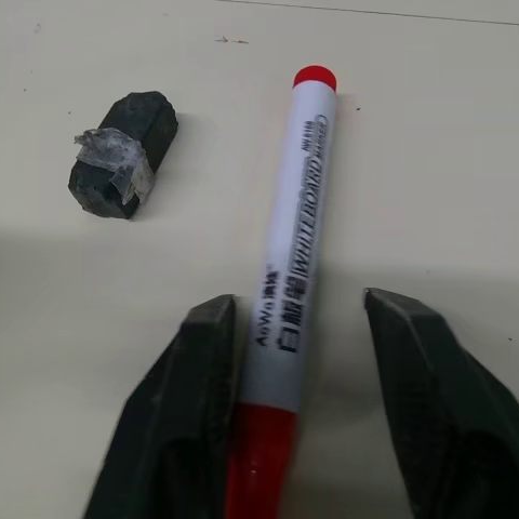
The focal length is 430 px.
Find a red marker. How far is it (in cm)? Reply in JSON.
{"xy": [269, 399], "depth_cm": 9.0}
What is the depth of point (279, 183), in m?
0.118
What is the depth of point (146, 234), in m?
0.120
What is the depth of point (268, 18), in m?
0.167
